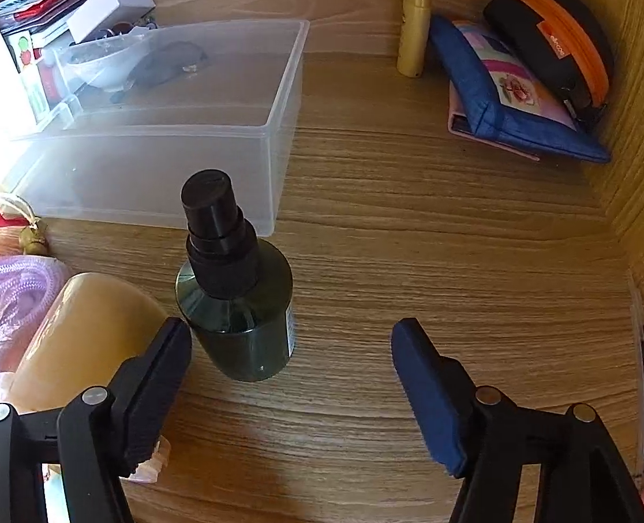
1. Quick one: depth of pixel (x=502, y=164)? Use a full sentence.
The range from the camera to pixel (x=502, y=164) is 243 mm.
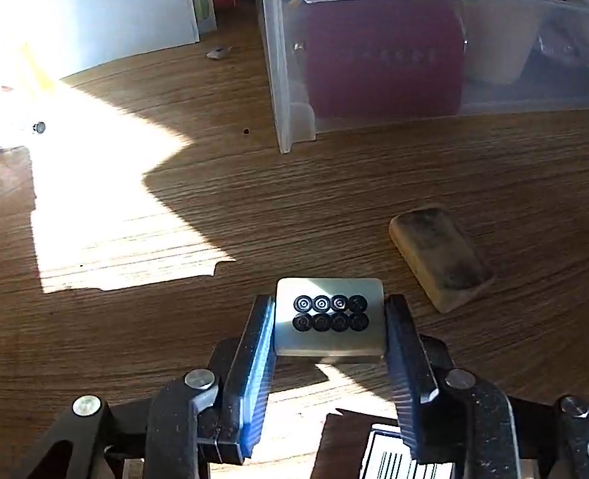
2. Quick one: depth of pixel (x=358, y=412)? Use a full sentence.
The range from the camera to pixel (x=358, y=412) is 113 mm.
